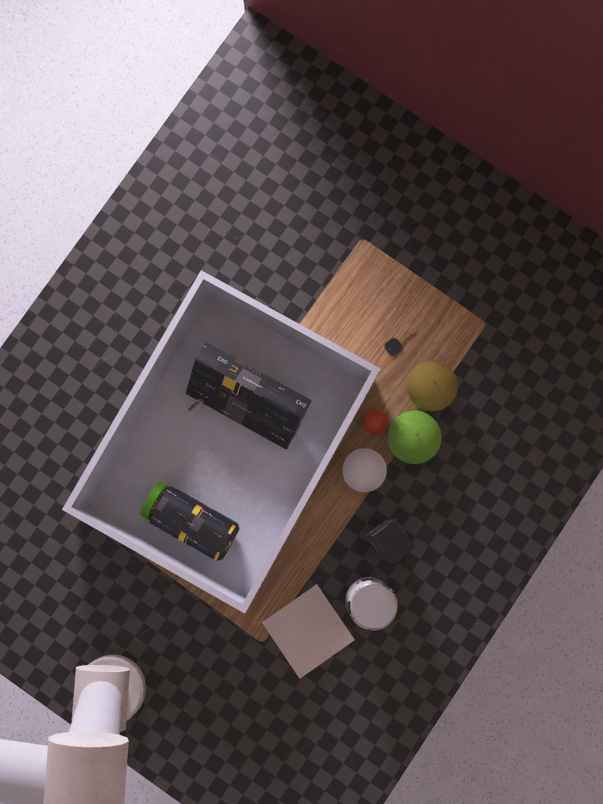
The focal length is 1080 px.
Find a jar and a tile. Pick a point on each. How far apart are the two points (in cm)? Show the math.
Jar: pixel (371, 604), depth: about 151.9 cm
Tile: pixel (308, 631), depth: about 163.1 cm
Gap across the image: about 10.9 cm
Depth gap = 163.1 - 151.9 = 11.2 cm
Total distance = sqrt(gap across the image^2 + depth gap^2) = sqrt(10.9^2 + 11.2^2) = 15.6 cm
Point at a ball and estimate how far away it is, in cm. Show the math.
Location: (364, 469)
Edges: (342, 470), (385, 470)
Span in the image = 385 - 342 = 43 px
Physical span: about 6.4 cm
Depth = focal length * physical span / span in the image = 1080 * 6.4 / 43 = 160.7 cm
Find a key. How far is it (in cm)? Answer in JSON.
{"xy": [397, 343], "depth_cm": 168.3}
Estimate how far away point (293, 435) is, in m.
1.611
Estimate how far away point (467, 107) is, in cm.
159.3
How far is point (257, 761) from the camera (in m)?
1.612
